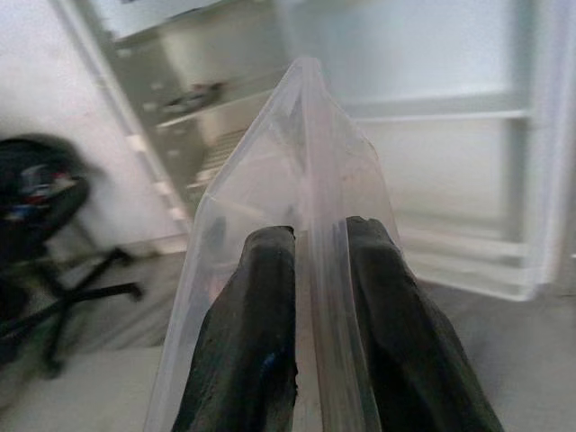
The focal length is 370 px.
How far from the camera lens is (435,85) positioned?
533mm

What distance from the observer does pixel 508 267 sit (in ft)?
1.859

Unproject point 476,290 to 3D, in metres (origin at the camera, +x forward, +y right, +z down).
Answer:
(0.619, 0.322, 0.136)

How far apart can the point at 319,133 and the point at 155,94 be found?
34.81 inches

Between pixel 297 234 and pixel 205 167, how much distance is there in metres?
0.888

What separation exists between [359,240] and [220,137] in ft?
3.543

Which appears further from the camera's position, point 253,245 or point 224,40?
point 224,40

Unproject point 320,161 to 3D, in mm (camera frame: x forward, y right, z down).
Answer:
(101, 9, -14)

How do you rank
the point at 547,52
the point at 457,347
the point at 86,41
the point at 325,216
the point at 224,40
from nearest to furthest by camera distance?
the point at 457,347, the point at 325,216, the point at 547,52, the point at 86,41, the point at 224,40

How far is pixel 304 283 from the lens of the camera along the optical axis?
8.0 cm

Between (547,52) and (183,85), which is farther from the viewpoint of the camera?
(183,85)

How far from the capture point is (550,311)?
86.2 centimetres

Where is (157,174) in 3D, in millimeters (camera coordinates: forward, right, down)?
(852, -305, -85)

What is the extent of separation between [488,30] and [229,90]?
60.2cm

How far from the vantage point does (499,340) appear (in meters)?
0.843

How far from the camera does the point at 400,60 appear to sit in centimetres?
54.1

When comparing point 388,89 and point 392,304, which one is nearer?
point 392,304

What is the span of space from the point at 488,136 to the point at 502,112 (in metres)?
0.066

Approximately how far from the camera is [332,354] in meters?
0.070

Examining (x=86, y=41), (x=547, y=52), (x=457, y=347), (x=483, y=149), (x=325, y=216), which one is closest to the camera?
(x=457, y=347)

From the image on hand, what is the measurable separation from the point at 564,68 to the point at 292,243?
1.493ft

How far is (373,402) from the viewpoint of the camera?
63mm

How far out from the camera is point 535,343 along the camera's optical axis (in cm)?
81.7
